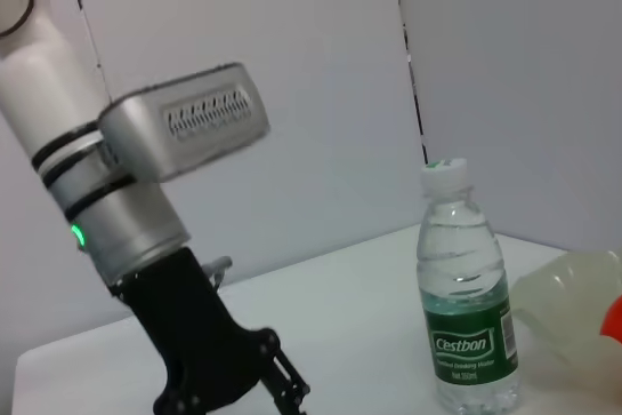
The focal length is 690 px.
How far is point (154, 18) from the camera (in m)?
0.828
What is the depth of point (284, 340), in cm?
70.4
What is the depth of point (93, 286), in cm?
87.6
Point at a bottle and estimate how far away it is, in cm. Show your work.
Position in the image: (462, 277)
Endpoints: (421, 297), (507, 282)
Size in pixels = sqrt((507 - 421)^2 + (297 - 282)^2) = 87 px
Actual size: about 5.9 cm
Distance from the camera = focal length * actual size / size in pixels = 690 * 5.9 / 87 = 46.8 cm
